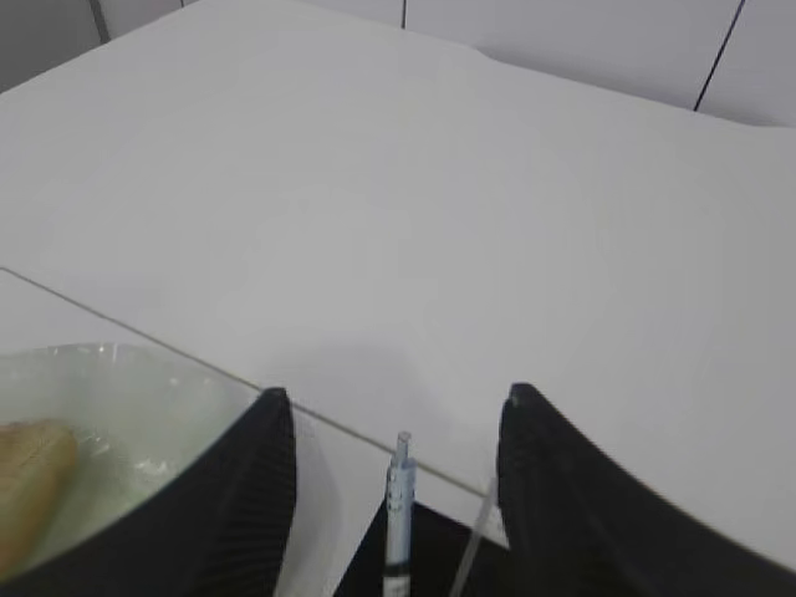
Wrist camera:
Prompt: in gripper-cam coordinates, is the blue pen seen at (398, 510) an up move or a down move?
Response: down

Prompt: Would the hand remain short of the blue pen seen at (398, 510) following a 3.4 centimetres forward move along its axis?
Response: yes

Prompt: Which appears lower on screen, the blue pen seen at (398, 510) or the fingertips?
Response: the blue pen seen at (398, 510)

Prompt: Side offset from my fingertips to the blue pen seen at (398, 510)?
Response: right by 0.3 centimetres

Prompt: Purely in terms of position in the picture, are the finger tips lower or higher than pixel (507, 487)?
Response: higher

